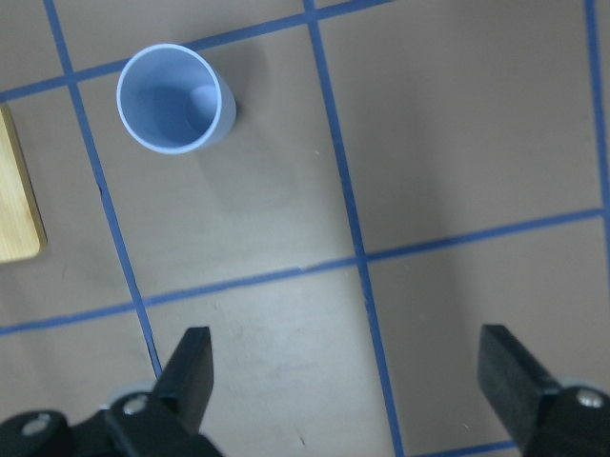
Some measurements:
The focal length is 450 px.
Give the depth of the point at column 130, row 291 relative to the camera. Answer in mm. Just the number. 473
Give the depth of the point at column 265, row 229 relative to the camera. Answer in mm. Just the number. 452
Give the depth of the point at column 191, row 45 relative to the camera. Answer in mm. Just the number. 422
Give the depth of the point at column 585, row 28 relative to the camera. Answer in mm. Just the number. 401
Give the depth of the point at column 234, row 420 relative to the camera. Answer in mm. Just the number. 495
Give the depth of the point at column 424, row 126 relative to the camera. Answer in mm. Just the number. 425
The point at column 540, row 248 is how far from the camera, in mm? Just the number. 440
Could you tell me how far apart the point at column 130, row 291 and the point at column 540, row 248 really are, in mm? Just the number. 423
